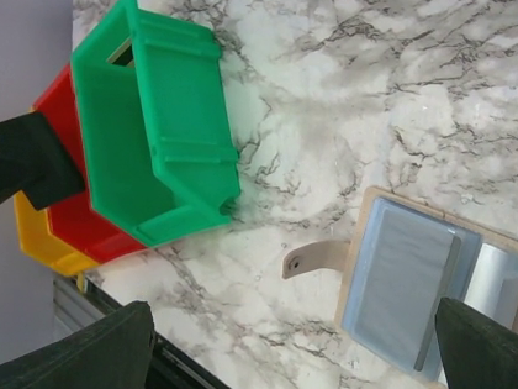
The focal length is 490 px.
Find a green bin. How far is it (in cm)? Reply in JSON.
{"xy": [159, 151], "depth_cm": 34.4}
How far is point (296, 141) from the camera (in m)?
0.357
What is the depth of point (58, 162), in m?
0.445
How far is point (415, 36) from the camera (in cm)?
28.2
